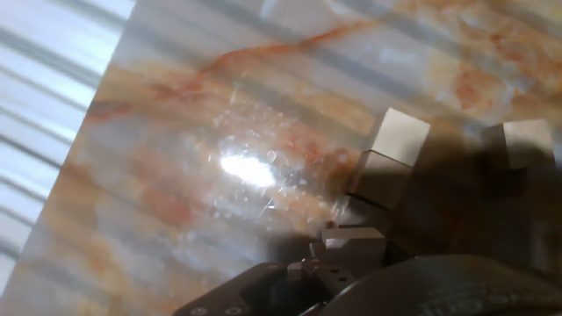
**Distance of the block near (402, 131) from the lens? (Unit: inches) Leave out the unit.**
10.0

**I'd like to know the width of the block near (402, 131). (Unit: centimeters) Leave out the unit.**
2.9

